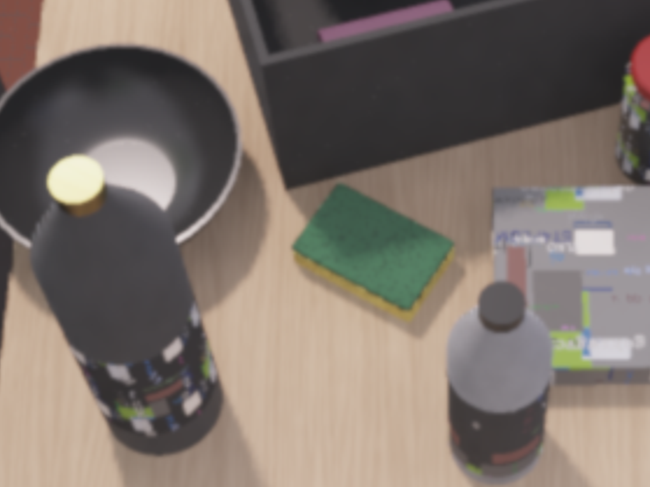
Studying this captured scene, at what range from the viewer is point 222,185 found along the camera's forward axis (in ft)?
4.257

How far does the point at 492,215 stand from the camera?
1.265 metres

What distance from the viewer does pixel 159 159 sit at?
134.1cm

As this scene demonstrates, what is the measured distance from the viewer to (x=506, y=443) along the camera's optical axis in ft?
3.679

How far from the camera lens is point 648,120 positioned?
121.5 cm

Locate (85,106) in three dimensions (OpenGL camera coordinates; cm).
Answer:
(-18.9, 10.9, -135.4)

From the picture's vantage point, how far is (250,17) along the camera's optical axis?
1.196m

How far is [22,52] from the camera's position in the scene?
2.383m

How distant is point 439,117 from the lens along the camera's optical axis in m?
1.289

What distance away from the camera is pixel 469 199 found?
1307mm

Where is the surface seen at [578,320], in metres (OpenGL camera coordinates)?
(0.187, -0.057, -1.213)

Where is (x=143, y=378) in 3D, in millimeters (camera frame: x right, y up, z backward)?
(-118, -89, -1106)
